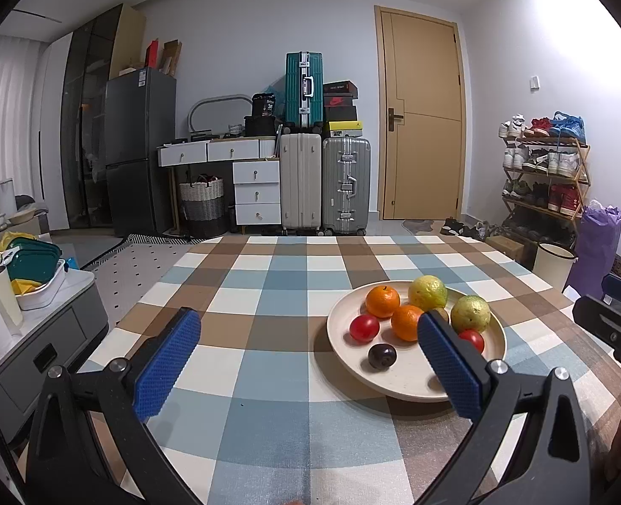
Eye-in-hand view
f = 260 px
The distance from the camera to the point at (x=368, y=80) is 7.4 feet.
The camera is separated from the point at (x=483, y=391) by 0.2 feet.
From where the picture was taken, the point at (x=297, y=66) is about 5.5 feet away.
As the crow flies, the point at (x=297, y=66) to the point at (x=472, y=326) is 7.0 feet.
